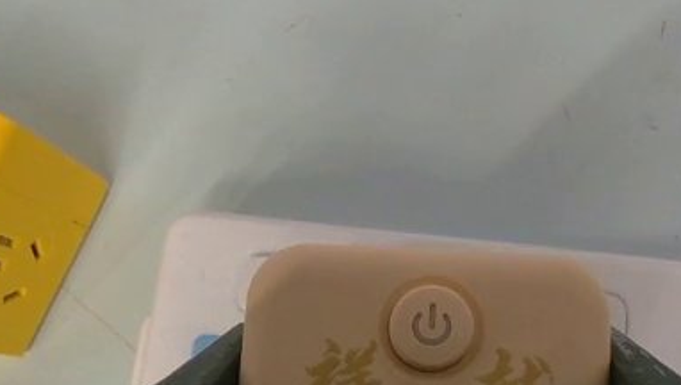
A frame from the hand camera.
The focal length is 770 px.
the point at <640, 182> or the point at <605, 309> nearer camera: The point at <605, 309>
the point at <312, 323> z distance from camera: 11 centimeters
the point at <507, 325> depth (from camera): 11 centimeters
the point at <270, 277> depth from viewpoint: 12 centimeters
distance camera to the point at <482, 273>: 11 centimeters
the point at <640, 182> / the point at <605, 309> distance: 12 centimeters
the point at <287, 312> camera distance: 12 centimeters
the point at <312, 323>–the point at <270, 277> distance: 1 centimeter
